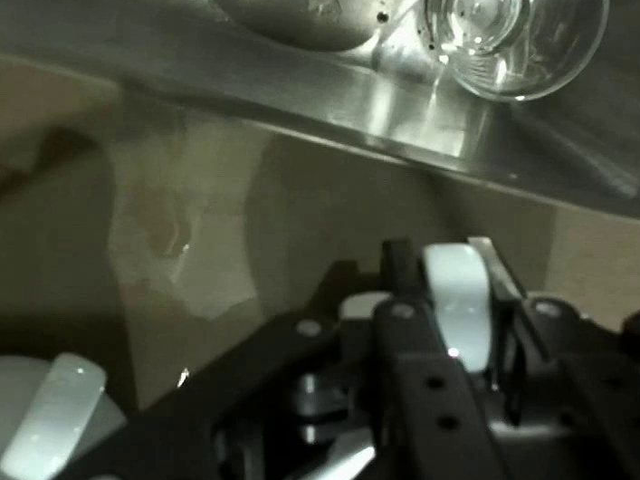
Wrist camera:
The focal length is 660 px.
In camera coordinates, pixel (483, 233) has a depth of 20.3 centimetres.
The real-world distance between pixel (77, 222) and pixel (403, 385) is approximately 13.4 centimetres.
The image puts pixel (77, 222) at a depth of 19.8 centimetres.
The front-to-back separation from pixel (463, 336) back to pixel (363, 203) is 5.5 centimetres.
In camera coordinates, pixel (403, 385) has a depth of 9.7 centimetres.
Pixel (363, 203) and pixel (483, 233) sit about 3.8 centimetres from each other.
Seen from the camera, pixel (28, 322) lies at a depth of 20.9 centimetres.
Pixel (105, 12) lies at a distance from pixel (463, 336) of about 27.6 centimetres.
